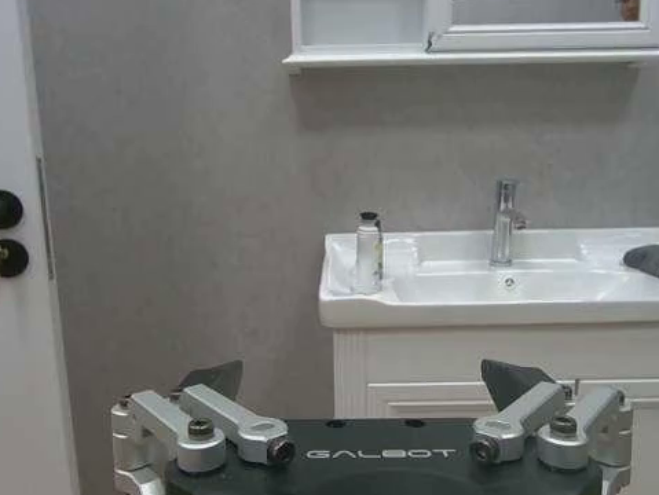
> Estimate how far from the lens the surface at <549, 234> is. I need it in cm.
122
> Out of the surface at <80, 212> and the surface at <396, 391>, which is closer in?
surface at <396, 391>
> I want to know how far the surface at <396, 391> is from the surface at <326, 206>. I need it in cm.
53
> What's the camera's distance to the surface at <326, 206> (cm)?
124
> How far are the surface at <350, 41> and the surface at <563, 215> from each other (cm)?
63
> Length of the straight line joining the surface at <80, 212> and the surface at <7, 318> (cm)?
57
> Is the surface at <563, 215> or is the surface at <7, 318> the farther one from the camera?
surface at <563, 215>
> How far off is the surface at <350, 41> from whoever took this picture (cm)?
118
